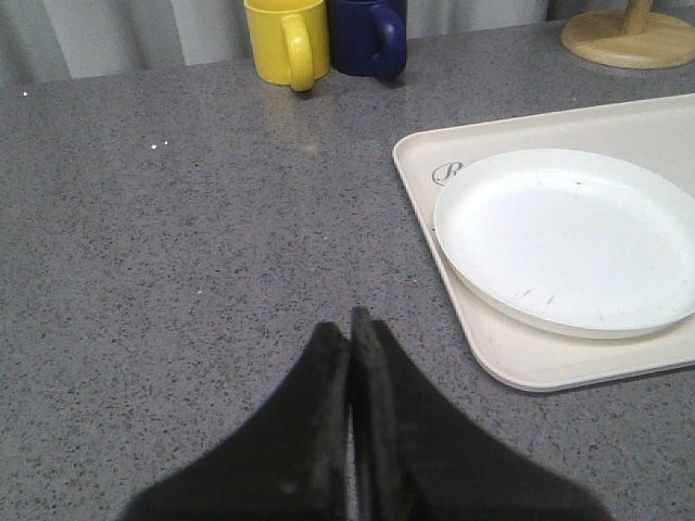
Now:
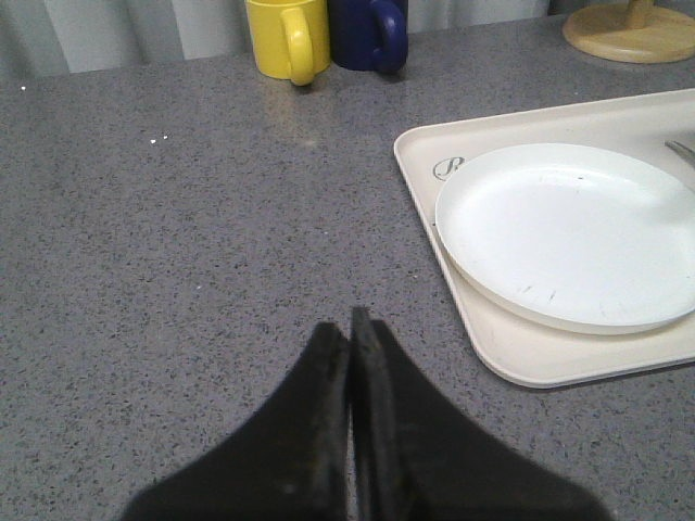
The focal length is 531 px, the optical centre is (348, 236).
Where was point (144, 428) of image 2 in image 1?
[145, 432]
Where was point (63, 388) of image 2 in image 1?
[64, 392]
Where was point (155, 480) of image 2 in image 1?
[156, 483]
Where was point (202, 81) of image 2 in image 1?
[203, 87]
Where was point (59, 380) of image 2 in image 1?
[60, 384]
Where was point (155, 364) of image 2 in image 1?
[156, 368]
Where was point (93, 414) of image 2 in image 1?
[95, 418]
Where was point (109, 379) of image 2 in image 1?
[110, 383]
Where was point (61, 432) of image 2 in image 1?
[62, 436]
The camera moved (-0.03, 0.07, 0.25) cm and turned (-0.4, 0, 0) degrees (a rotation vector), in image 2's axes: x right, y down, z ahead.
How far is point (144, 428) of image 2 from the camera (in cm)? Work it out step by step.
Match in image 1: (145, 432)
Lens distortion: small
Corrected for the turn = (145, 432) rotated by (0.4, 0, 0) degrees = (146, 428)
Disparity in x = 146 - 144 = 2 px, too small to triangulate
Depth by eye ≈ 29.0 cm
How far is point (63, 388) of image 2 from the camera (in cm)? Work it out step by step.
Match in image 1: (64, 392)
Lens distortion: small
Corrected for the turn = (64, 392) rotated by (0.4, 0, 0) degrees = (65, 388)
Disparity in x = 65 - 63 = 2 px, too small to triangulate
Depth by eye ≈ 31.2 cm
